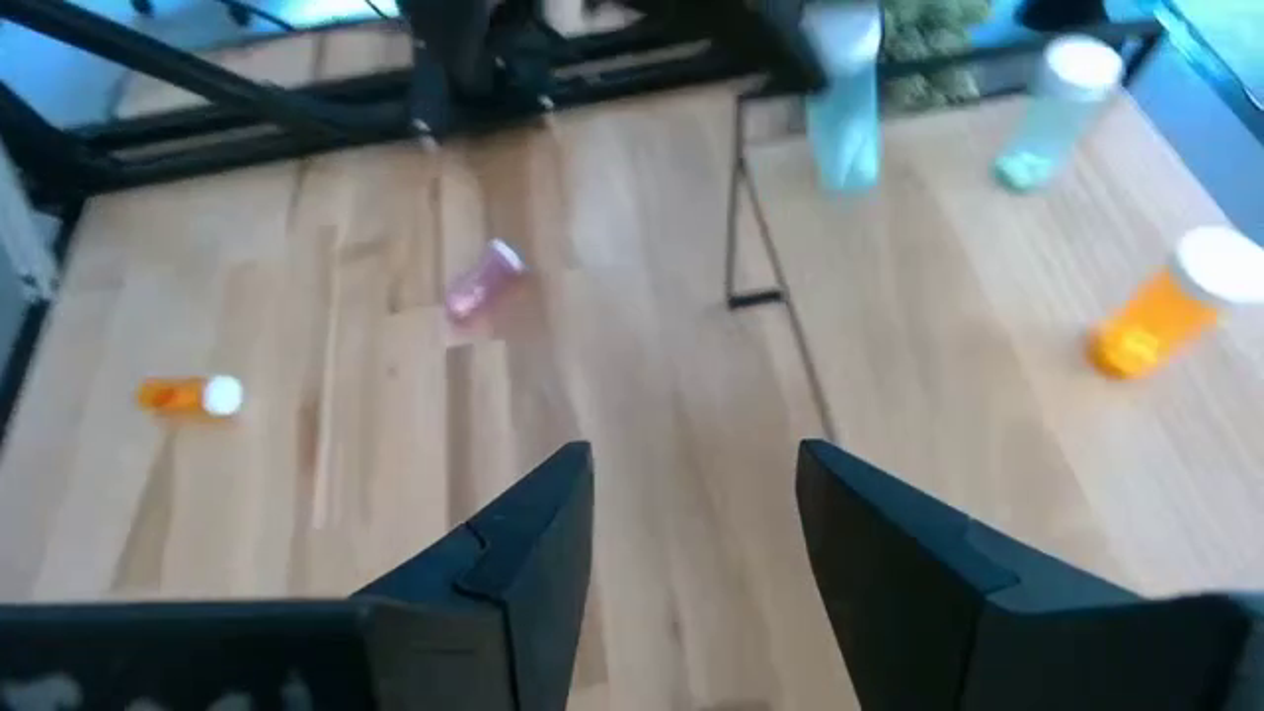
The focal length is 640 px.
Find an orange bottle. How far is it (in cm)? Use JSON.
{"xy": [172, 395], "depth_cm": 43.7}
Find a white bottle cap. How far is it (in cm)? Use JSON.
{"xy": [1217, 259], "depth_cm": 20.0}
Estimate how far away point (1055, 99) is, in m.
0.252
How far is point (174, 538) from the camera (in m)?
0.402
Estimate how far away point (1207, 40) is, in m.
1.729
